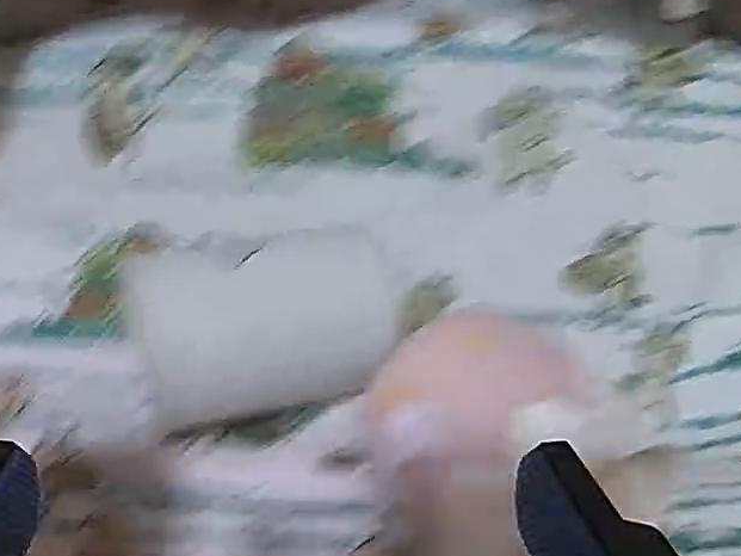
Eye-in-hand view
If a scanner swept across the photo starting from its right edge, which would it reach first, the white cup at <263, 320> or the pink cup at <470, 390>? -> The pink cup.
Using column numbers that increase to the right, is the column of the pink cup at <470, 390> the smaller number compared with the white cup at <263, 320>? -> No.
